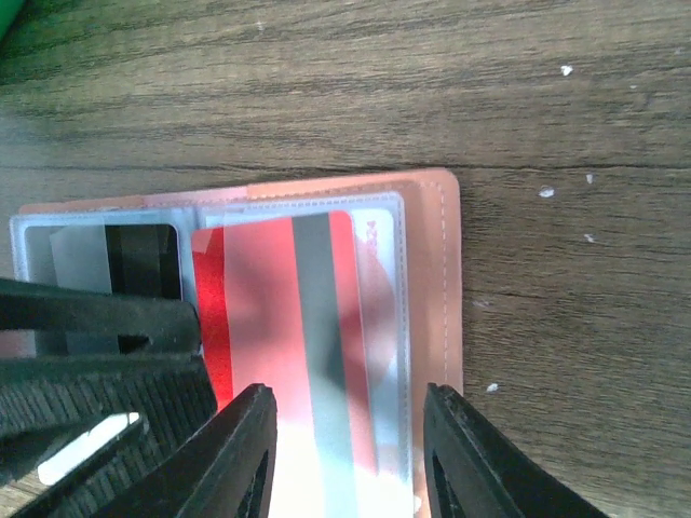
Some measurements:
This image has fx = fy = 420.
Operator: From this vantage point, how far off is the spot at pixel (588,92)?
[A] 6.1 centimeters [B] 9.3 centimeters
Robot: [B]
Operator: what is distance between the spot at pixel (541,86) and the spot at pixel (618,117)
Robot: 1.8 centimeters
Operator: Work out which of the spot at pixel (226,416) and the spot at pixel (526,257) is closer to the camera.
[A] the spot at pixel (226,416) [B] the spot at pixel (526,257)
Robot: [A]
